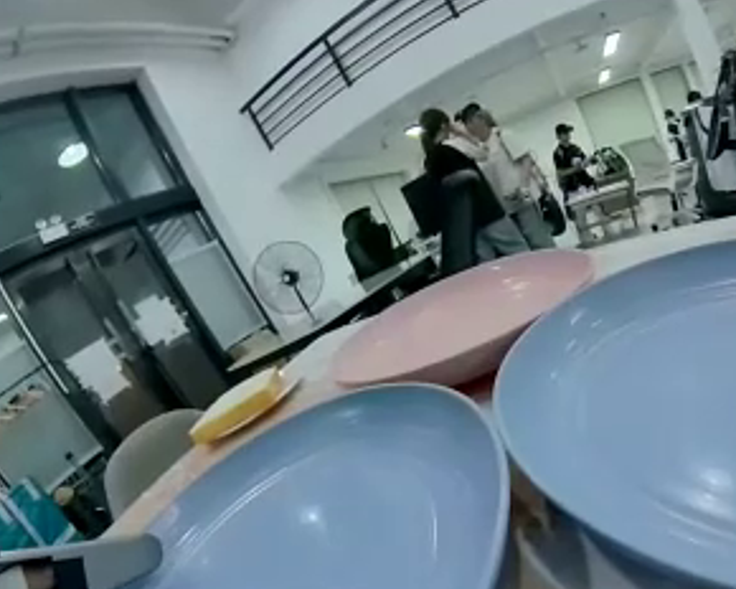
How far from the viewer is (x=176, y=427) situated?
30.06 inches

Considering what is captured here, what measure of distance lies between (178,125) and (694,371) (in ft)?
18.78

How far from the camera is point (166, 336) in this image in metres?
4.03

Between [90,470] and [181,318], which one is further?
[181,318]

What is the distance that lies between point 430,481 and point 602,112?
344.69 inches

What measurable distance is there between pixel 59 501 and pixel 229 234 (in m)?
3.55

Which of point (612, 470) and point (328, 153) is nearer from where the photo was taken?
point (612, 470)

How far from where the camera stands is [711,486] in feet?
0.29

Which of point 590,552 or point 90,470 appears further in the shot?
point 90,470

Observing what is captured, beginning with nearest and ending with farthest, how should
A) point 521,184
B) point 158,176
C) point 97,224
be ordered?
point 521,184
point 97,224
point 158,176

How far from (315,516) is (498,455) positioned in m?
0.09

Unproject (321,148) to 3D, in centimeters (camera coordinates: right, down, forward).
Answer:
(-61.0, -189.7, 518.8)

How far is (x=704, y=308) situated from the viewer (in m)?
0.18

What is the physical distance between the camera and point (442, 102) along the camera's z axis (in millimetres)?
5153

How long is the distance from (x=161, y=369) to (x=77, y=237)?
5.233 ft

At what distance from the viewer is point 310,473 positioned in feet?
0.57

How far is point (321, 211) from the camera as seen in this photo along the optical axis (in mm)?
6220

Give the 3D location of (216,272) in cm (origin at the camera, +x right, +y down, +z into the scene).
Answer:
(-188.7, -32.9, 491.3)

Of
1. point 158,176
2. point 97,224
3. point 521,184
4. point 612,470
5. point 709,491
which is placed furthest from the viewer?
point 158,176

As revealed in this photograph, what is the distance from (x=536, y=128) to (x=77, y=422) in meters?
8.19

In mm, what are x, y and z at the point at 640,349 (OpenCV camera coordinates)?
(147, 21, 180)

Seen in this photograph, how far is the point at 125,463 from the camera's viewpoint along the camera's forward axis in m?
0.66

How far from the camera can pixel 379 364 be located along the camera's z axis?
0.36 meters
